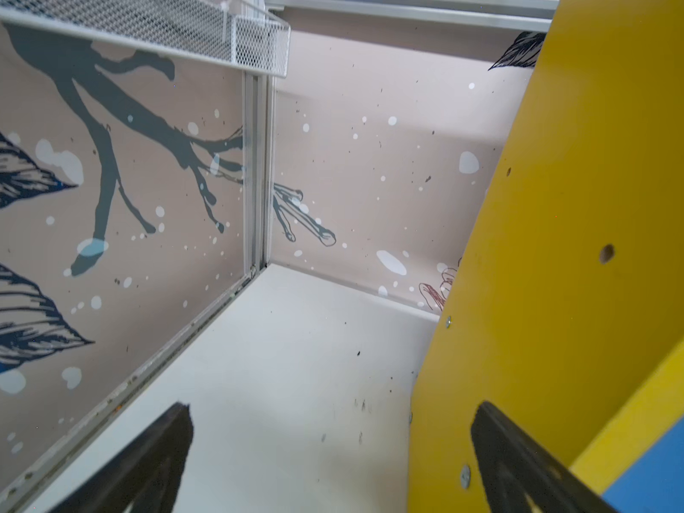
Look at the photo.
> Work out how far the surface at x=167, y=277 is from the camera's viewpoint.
395 mm.
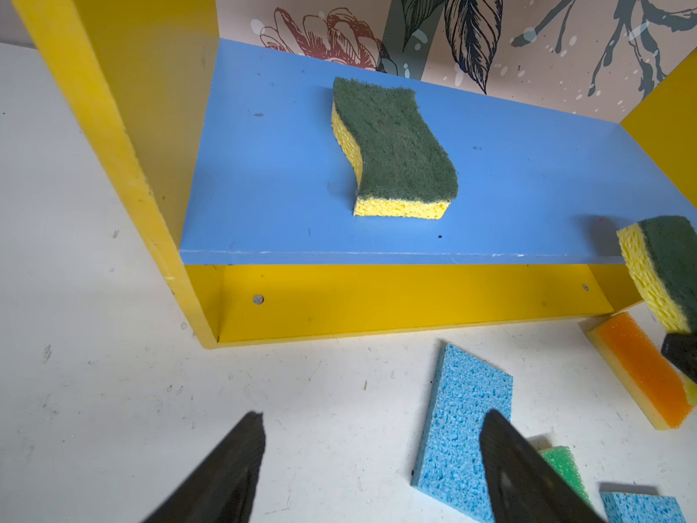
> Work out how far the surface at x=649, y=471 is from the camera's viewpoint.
287 mm.
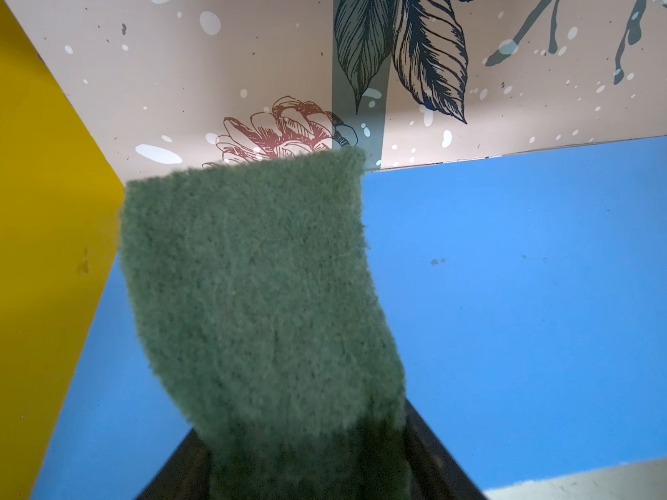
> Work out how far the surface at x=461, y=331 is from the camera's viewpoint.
166 mm.
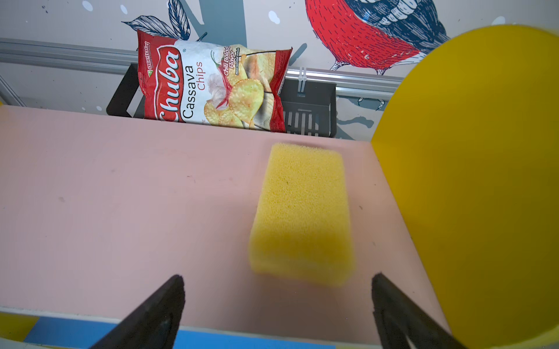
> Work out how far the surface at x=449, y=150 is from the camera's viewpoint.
137 mm.
